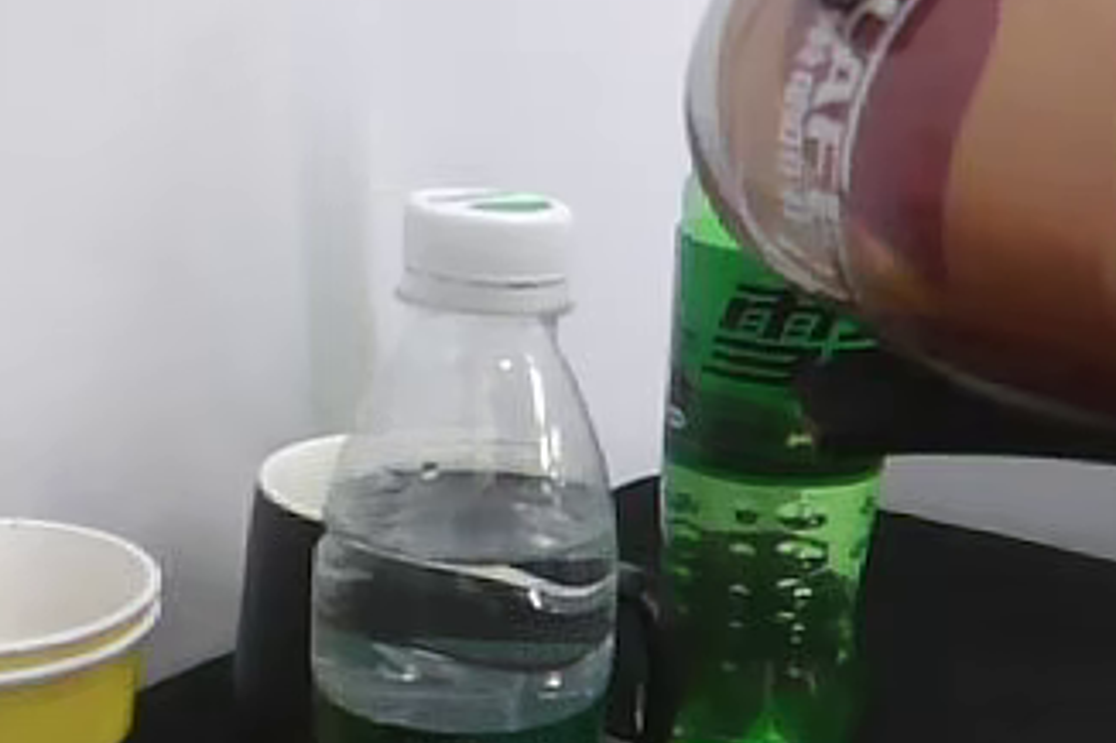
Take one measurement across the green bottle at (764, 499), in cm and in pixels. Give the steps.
True span ≈ 6.3 cm
Edge pixels: (658, 491), (877, 508)
Span in the image = √((877 - 658)² + (508 - 491)²) = 220 px
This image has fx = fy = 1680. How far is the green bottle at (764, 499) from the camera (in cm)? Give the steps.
Depth = focal length × true span / span in the image = 1680 × 6.3 / 220 = 48.1 cm
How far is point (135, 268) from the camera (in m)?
0.468
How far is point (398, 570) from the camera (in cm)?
31.7
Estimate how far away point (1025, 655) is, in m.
0.597
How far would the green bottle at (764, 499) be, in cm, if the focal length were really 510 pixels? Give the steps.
Depth = focal length × true span / span in the image = 510 × 6.3 / 220 = 14.6 cm
